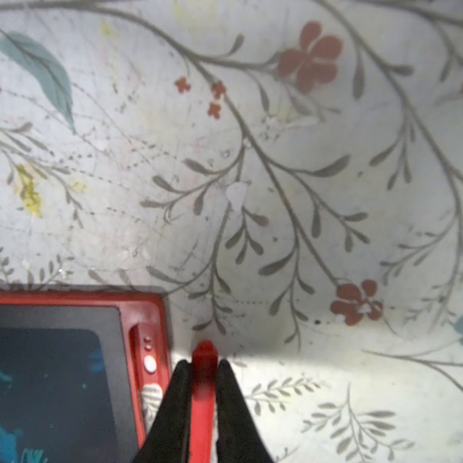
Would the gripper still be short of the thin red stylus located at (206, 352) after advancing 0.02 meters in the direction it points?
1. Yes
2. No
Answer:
2
